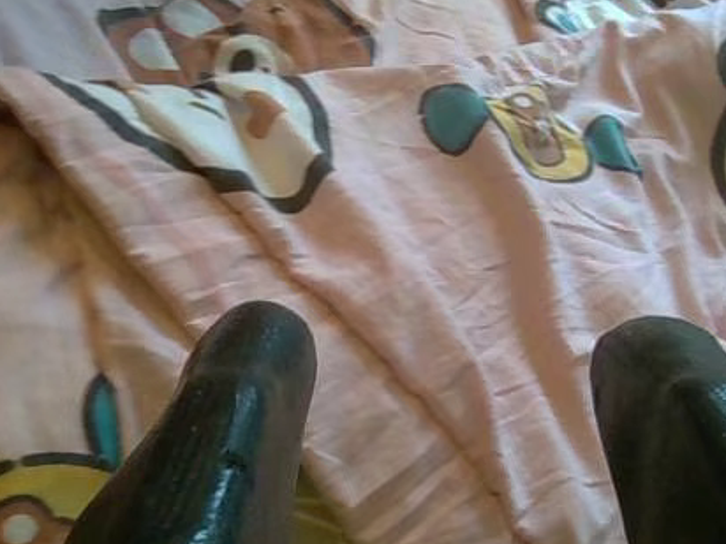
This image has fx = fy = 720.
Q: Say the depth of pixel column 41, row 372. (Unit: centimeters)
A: 23.9
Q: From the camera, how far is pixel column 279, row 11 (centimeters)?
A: 49.4
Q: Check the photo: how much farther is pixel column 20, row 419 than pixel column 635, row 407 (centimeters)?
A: 14.4
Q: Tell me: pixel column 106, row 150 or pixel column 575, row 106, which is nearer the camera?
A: pixel column 106, row 150
